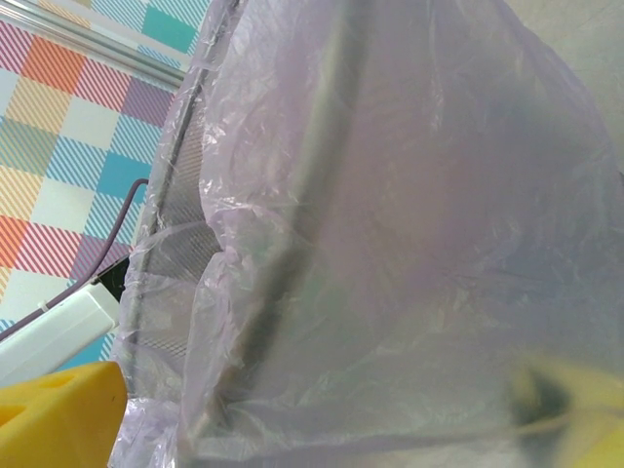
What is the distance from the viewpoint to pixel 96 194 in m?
0.748

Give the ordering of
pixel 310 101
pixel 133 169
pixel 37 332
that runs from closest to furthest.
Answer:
1. pixel 310 101
2. pixel 37 332
3. pixel 133 169

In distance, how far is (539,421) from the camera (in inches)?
3.12

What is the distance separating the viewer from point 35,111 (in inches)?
28.03

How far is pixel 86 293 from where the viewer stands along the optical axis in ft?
1.337

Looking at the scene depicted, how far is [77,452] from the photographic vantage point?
0.077 meters

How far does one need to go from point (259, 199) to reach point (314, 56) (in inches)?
1.18

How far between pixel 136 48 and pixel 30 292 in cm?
51.6

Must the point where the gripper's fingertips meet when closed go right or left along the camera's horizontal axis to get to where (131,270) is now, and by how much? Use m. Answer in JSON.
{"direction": "left", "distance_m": 0.128}

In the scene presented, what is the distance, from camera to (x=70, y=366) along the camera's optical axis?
0.681 meters

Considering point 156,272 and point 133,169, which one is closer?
point 156,272

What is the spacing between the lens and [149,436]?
14.9 cm

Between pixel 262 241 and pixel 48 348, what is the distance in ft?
1.394

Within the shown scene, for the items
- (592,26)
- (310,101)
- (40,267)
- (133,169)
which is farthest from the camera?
(133,169)

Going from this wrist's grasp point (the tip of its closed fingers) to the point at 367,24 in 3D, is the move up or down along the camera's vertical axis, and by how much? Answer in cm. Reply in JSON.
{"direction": "up", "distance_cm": 7.8}

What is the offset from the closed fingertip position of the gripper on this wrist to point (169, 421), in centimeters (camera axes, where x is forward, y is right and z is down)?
(6.3, -5.8, 4.1)

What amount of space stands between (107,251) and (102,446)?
0.739m

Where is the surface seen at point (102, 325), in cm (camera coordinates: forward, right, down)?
(41.5, -22.3, 9.8)

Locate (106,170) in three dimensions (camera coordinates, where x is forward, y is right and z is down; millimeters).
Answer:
(762, -402, -131)

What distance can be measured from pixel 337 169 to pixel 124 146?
2.704ft

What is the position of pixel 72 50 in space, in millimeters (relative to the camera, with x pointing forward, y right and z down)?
(755, -467, -369)

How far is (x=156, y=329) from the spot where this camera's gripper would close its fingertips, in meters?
0.184

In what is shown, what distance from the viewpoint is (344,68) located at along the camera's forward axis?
7.5 centimetres

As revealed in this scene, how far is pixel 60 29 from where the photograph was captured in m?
0.730

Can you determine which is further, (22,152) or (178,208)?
(22,152)

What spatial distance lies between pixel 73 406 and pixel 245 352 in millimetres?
35
